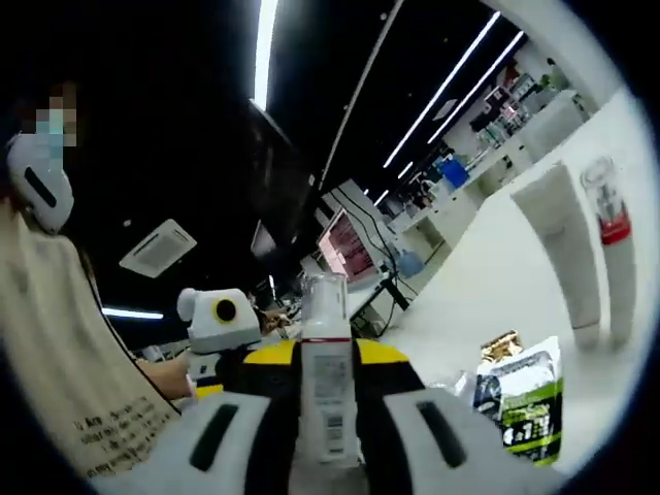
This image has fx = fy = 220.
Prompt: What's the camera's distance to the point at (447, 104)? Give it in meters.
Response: 4.077 m

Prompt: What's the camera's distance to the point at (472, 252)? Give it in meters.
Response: 0.570 m

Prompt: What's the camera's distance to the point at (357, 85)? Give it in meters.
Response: 2.360 m

